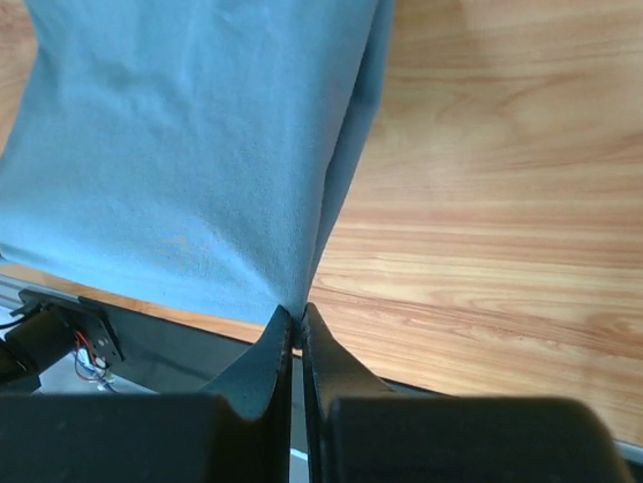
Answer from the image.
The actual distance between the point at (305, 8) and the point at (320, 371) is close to 16.1 cm.
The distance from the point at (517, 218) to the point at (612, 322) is 6.5 cm.
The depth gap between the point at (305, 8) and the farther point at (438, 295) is 6.1 cm.
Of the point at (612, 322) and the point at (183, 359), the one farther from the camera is the point at (183, 359).
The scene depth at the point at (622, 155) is 17.4 cm.
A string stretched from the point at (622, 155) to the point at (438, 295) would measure 11.1 cm.
